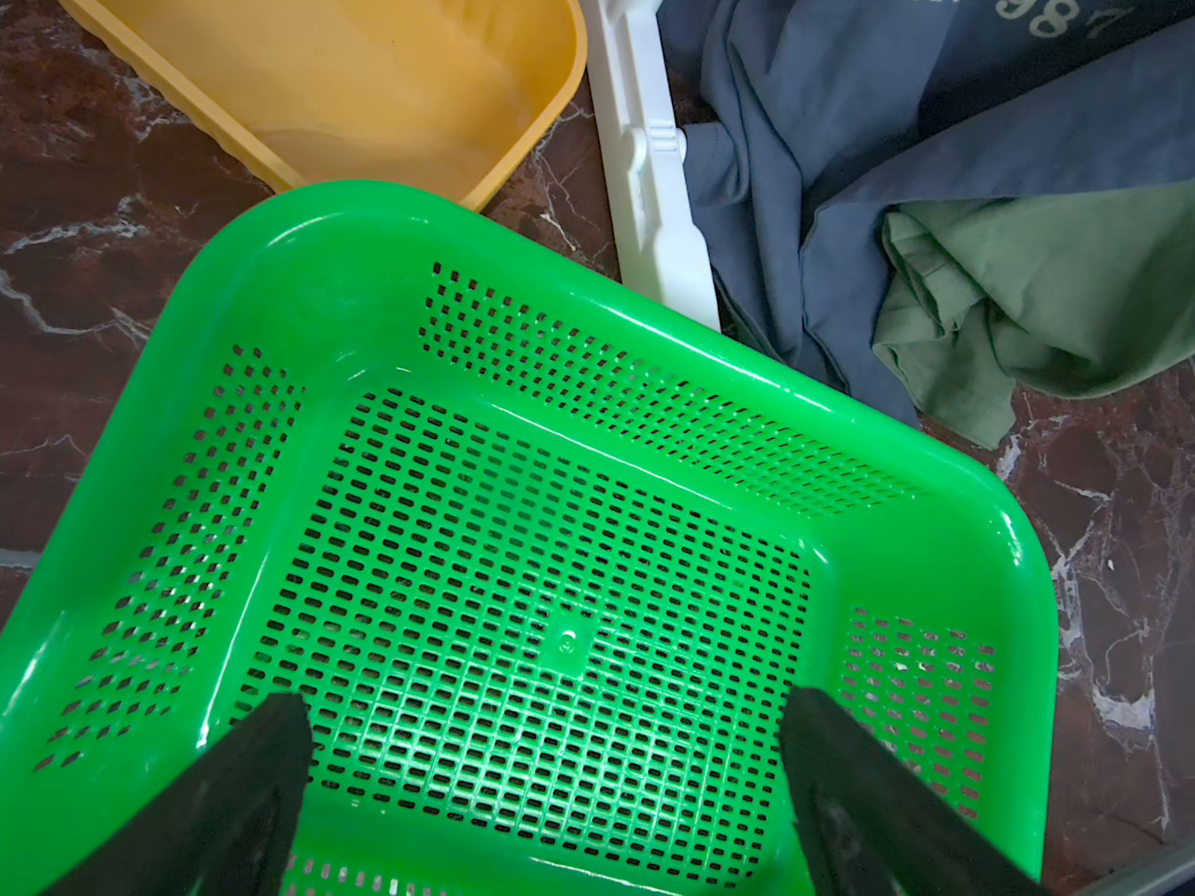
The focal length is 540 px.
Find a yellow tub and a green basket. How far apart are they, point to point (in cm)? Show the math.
Yellow tub: pixel (353, 59), depth ~ 28.5 cm
Green basket: pixel (454, 496), depth ~ 26.4 cm
Gap in the image plane ~ 22.2 cm
Depth gap = 28.5 - 26.4 = 2.1 cm
Total distance = sqrt(gap in the image plane**2 + depth gap**2) = sqrt(22.2**2 + 2.1**2) = 22.3 cm
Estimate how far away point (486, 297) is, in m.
0.210
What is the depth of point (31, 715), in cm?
14.3
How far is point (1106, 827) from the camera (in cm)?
35.6
